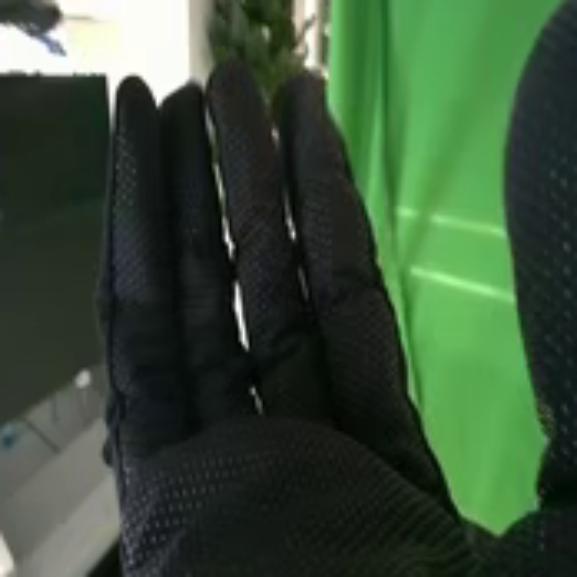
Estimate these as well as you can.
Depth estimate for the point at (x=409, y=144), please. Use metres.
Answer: roughly 1.41 m
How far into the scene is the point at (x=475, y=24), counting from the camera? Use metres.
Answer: roughly 1.25 m
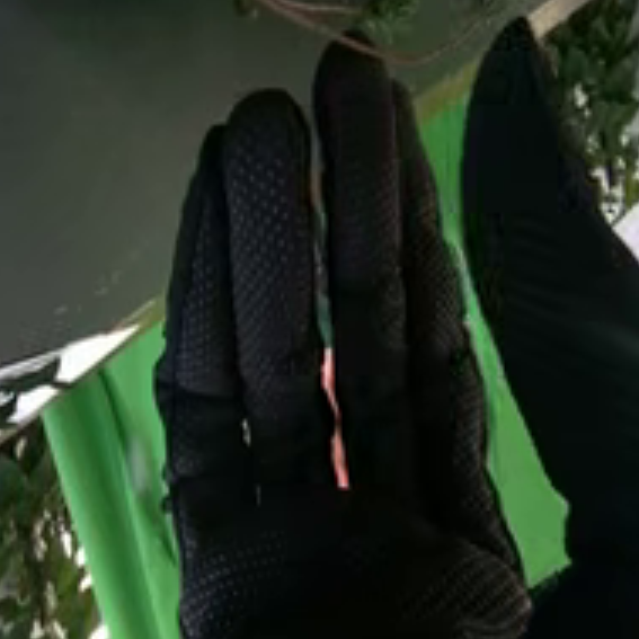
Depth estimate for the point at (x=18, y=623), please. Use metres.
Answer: roughly 2.81 m
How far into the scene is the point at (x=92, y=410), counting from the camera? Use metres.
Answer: roughly 1.51 m
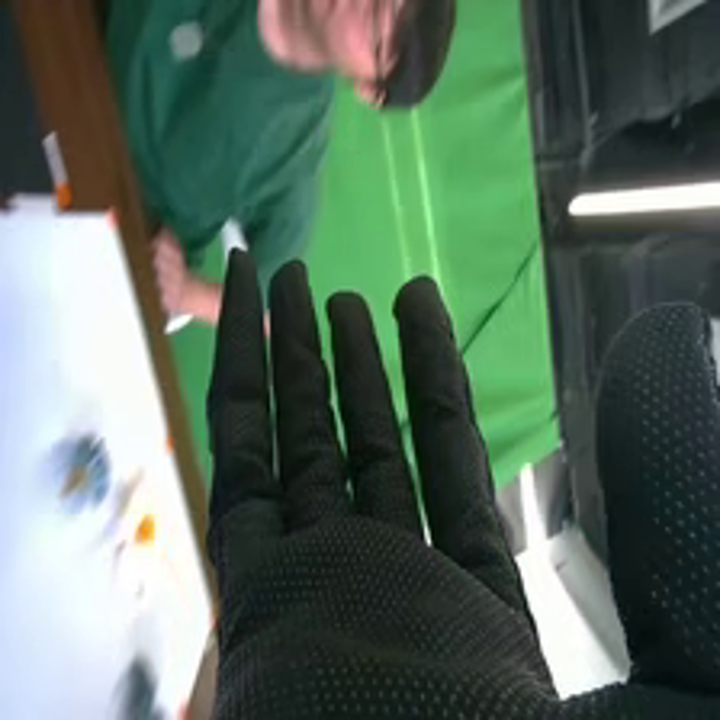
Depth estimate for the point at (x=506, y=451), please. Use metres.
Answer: roughly 1.42 m
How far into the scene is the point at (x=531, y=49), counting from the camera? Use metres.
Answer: roughly 2.51 m
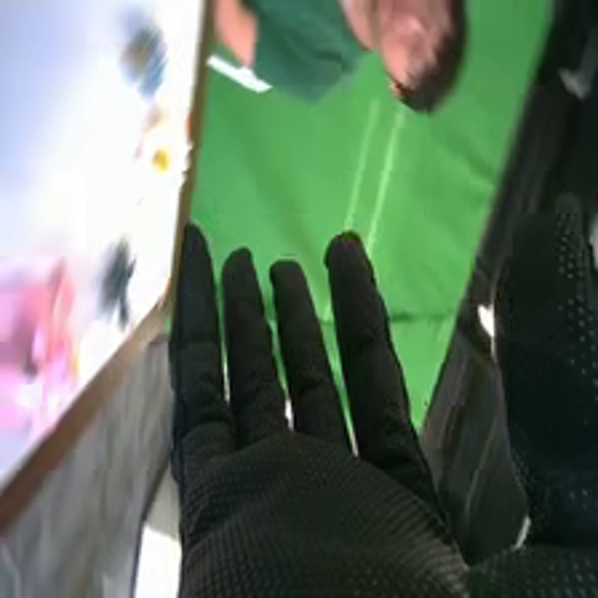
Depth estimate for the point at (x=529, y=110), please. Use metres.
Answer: roughly 2.39 m
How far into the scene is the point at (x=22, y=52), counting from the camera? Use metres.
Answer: roughly 0.17 m
